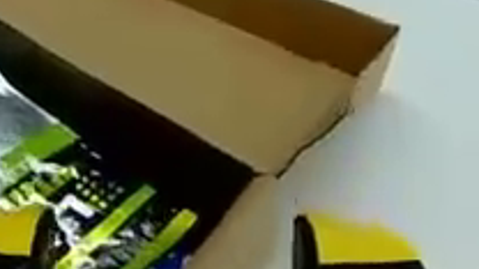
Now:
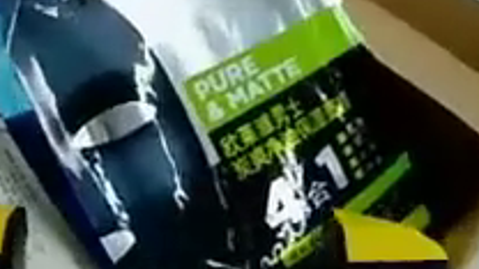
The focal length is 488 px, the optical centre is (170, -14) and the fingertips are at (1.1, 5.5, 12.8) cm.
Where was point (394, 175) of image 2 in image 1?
[138, 201]
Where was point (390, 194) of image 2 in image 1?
[133, 218]
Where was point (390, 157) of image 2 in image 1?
[131, 187]
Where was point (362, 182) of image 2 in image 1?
[106, 211]
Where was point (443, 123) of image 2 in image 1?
[192, 140]
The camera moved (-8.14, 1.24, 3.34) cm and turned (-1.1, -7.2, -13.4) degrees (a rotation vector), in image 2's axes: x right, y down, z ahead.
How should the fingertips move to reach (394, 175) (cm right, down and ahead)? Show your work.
In image 1: (138, 201)
Lens distortion: too large to triangulate
Estimated depth ≈ 15.3 cm
Right of the camera ≈ 8.1 cm
Down from the camera ≈ 6.9 cm
From the fingertips = (right, down, depth) - fingertips = (8.1, 6.9, 15.3) - (1.1, 5.5, 12.8) = (7.0, 1.4, 2.5) cm
Between the fingers? no
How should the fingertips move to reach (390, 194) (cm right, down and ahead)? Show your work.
In image 1: (133, 218)
Lens distortion: too large to triangulate
Estimated depth ≈ 14.9 cm
Right of the camera ≈ 7.8 cm
Down from the camera ≈ 7.4 cm
From the fingertips = (right, down, depth) - fingertips = (7.8, 7.4, 14.9) - (1.1, 5.5, 12.8) = (6.7, 1.9, 2.1) cm
Between the fingers? no
